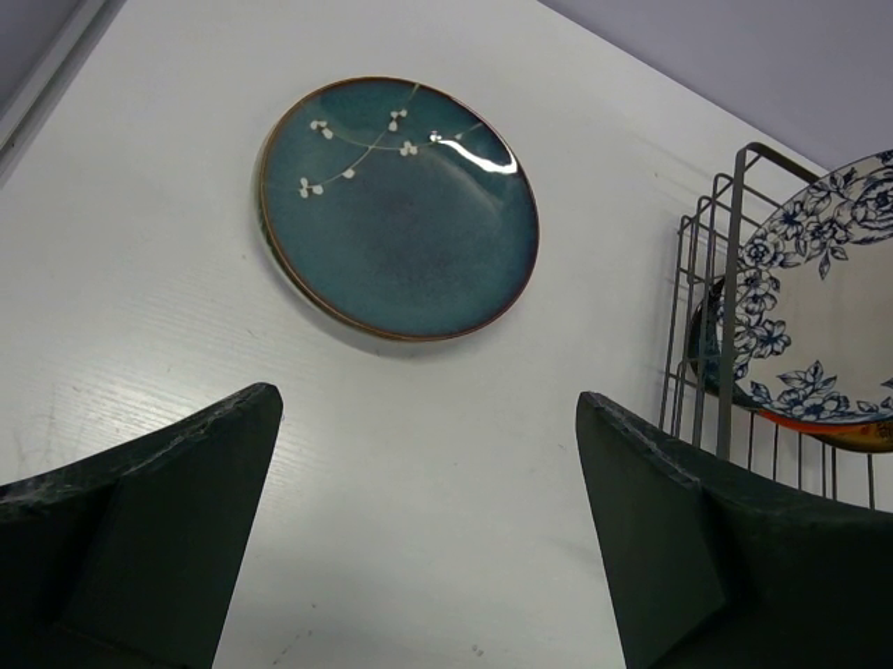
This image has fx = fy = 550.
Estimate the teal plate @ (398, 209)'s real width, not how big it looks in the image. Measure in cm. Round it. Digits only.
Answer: 21
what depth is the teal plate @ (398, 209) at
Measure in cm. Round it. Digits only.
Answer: 42
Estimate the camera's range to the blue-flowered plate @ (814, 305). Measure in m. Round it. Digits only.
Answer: 0.40
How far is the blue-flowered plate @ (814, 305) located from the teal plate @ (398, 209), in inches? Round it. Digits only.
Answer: 12
